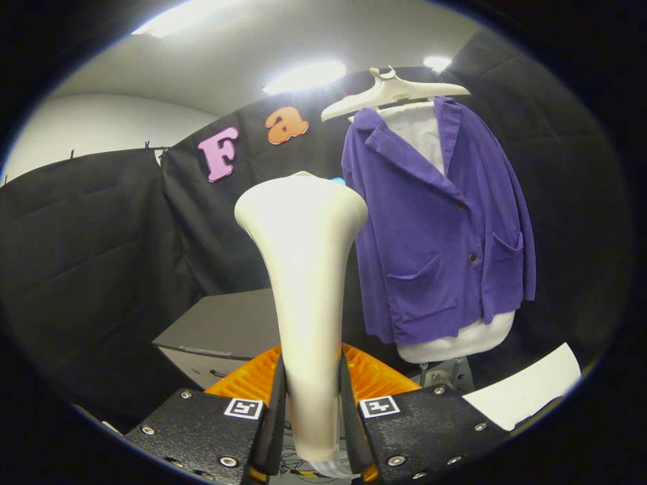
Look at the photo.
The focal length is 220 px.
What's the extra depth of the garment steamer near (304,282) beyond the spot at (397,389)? 0.041 meters
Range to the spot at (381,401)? 0.061 meters
